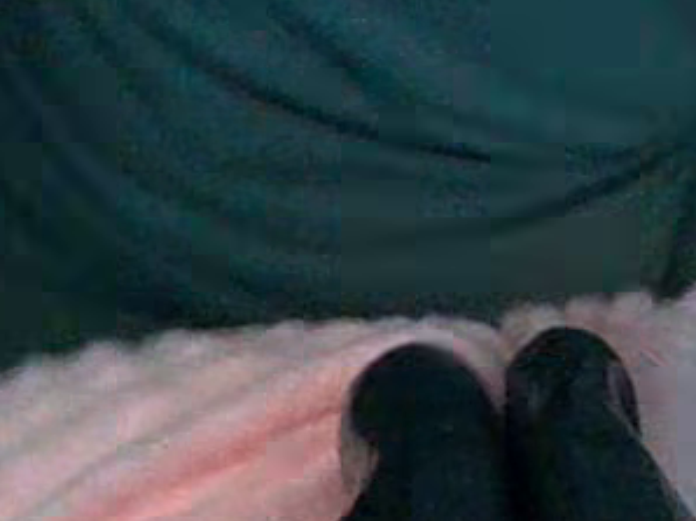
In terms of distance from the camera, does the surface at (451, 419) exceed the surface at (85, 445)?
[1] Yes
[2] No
2
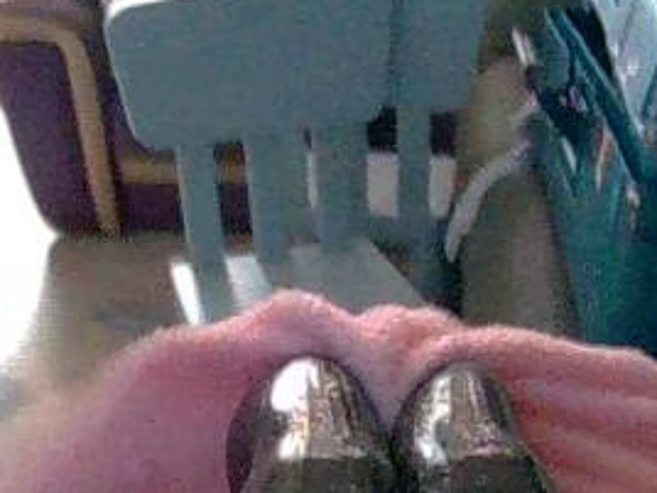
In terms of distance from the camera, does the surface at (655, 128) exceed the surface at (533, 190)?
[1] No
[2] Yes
1
